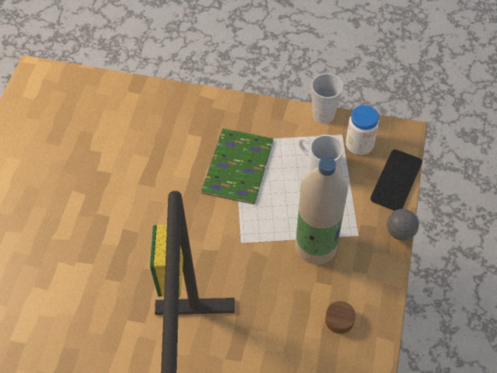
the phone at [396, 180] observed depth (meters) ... 1.66
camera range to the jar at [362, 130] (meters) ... 1.63
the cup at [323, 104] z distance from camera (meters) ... 1.69
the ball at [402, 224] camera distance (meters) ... 1.54
